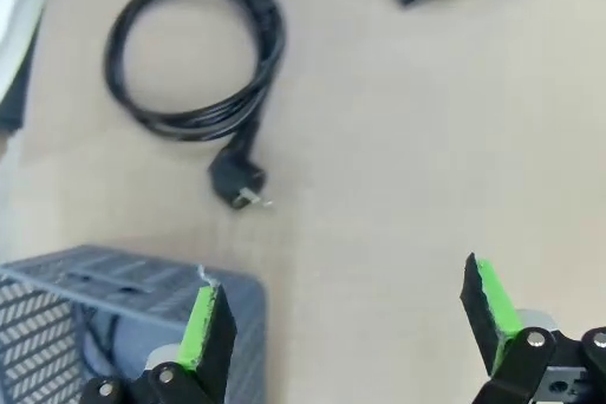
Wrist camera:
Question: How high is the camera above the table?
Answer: It's 323 mm up.

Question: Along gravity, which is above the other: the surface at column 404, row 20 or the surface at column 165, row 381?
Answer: It's the surface at column 165, row 381.

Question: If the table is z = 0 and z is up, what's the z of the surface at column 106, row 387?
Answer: It's 248 mm up.

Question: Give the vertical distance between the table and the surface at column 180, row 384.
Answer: It's 245 mm up.

